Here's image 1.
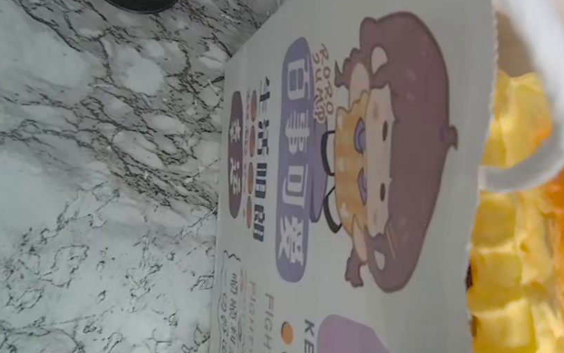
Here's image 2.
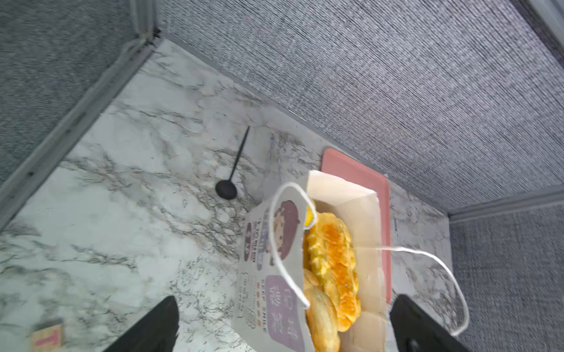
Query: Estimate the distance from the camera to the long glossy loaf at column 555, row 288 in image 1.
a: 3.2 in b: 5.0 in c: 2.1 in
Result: b: 5.0 in
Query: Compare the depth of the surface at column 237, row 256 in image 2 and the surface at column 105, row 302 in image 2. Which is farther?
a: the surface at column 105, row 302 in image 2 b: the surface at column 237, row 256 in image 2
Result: b: the surface at column 237, row 256 in image 2
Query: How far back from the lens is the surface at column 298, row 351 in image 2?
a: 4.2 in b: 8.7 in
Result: b: 8.7 in
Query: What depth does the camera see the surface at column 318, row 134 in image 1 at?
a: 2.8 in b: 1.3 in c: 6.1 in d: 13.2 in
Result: c: 6.1 in
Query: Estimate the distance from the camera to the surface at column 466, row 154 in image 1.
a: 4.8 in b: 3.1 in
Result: b: 3.1 in
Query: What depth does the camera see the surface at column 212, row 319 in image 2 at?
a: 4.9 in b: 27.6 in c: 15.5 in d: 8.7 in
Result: c: 15.5 in
